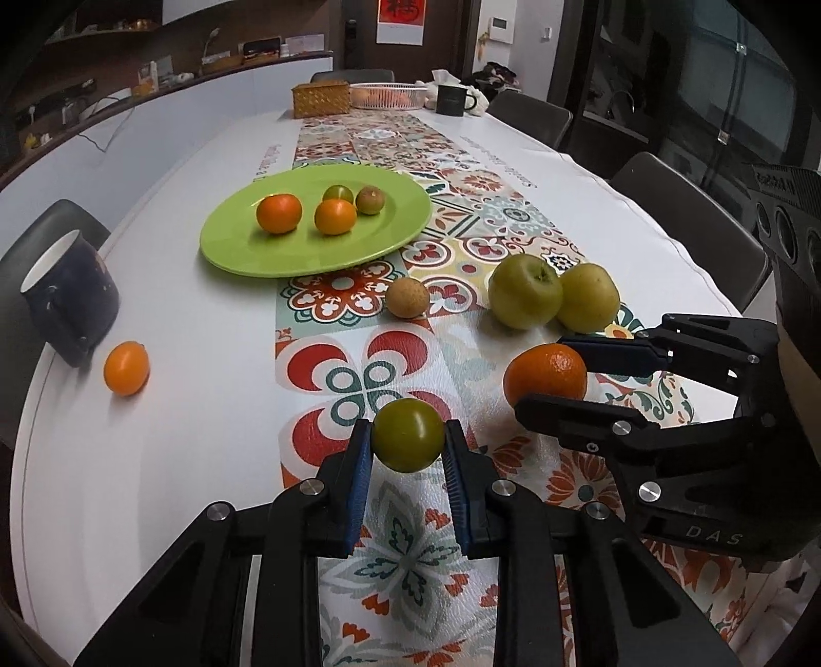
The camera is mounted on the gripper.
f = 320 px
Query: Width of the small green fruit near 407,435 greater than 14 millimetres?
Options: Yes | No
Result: Yes
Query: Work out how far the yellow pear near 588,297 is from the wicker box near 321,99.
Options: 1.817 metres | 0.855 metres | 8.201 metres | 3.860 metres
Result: 0.855 metres
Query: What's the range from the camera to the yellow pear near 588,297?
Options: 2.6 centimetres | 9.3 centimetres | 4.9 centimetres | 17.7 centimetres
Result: 17.7 centimetres
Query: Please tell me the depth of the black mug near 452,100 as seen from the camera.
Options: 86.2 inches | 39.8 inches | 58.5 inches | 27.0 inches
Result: 27.0 inches
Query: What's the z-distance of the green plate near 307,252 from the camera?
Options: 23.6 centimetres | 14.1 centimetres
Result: 23.6 centimetres
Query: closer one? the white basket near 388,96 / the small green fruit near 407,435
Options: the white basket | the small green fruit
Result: the small green fruit
